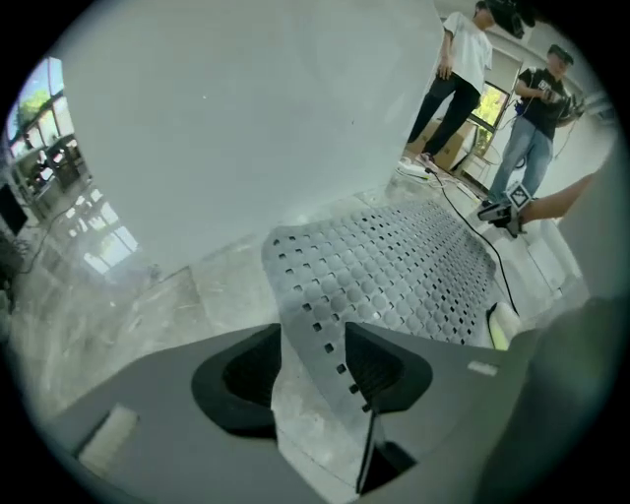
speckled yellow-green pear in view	no
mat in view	yes
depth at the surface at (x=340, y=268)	24.3 cm
